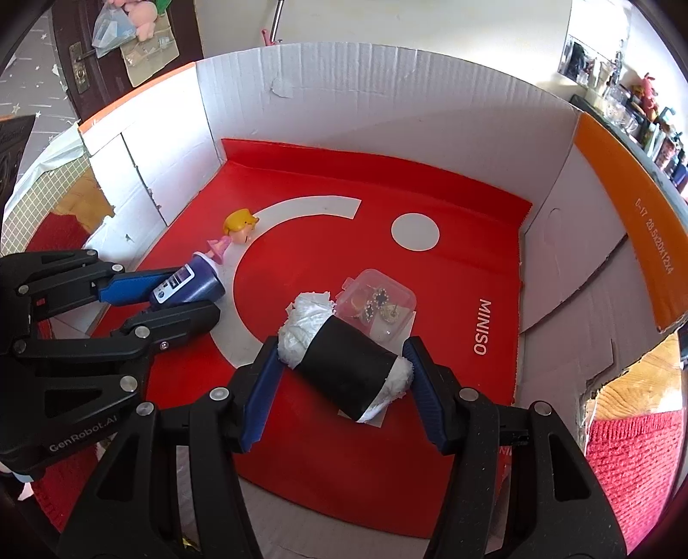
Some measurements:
### How far into the scene is point <177, 302>, counting from the camera?
~11.6 cm.

### Estimate the camera's range to the roll @ <344, 366>.
~9.9 cm.

### camera to point <401, 218> distance pls
~17.5 cm.

### Find the depth of point <379, 315>.
~13.5 cm.

### Quick check: how far is the roll @ <344, 366> from point <446, 452>?
~5.1 cm.

### in the picture how much farther away point <173, 96> is than point <446, 452>
~7.6 cm.

